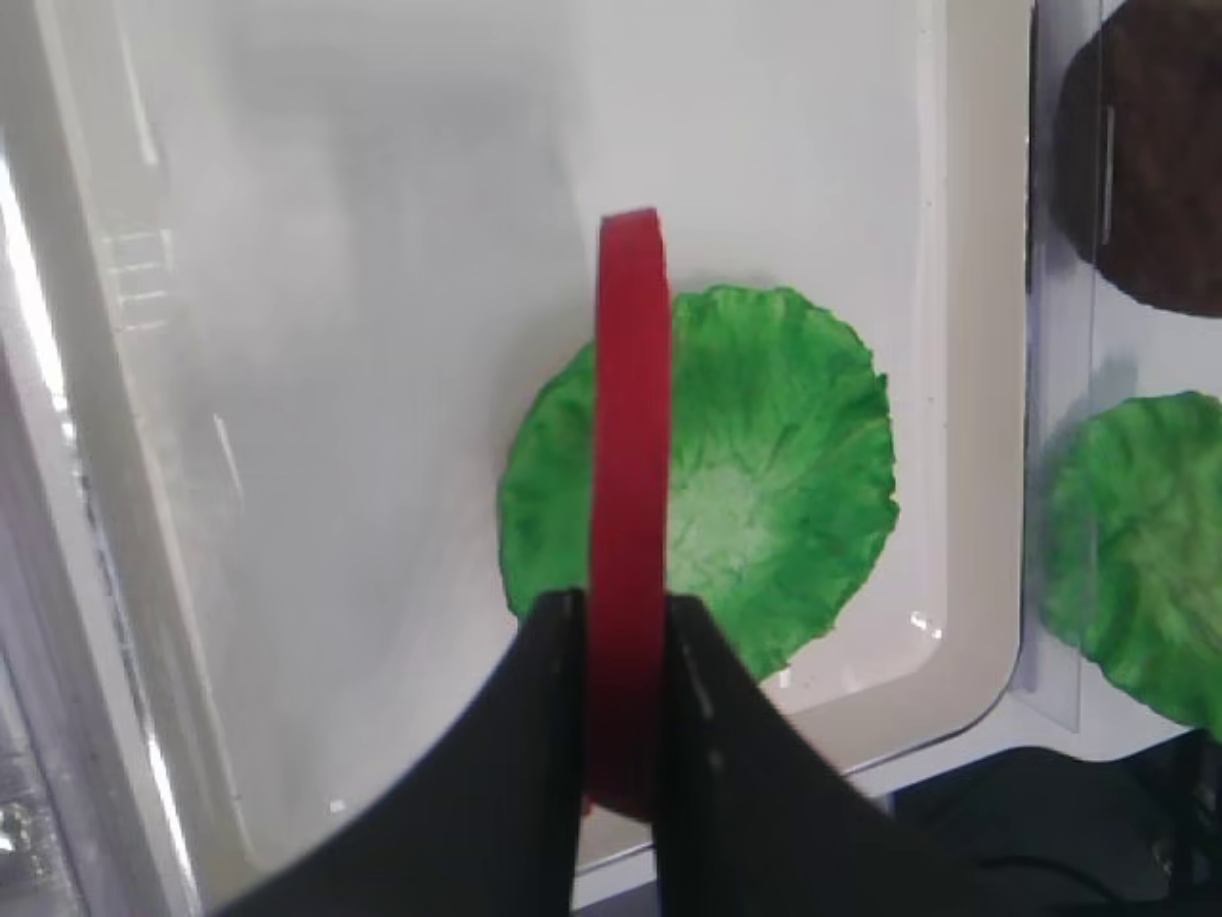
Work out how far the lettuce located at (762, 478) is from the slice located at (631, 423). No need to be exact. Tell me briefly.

My estimate is 17 centimetres.

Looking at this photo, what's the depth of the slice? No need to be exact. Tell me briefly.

Roughly 10 centimetres from the viewpoint.

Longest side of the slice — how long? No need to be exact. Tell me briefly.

Around 7 centimetres long.

